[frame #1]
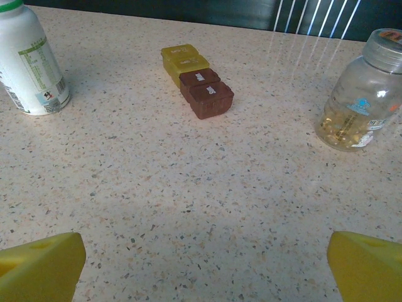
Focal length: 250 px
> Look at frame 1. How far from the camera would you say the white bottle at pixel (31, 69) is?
~20.9 cm.
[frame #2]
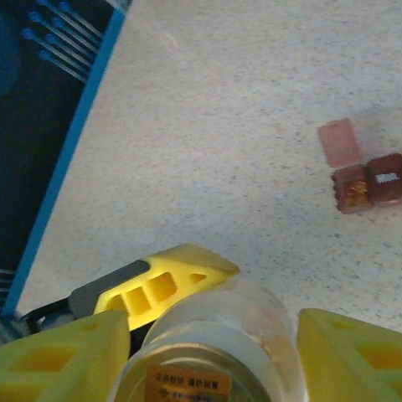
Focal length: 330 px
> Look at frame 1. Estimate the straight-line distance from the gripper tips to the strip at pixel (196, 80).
~19.7 cm.
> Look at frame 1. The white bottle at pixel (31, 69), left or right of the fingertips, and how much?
14.8 cm left.
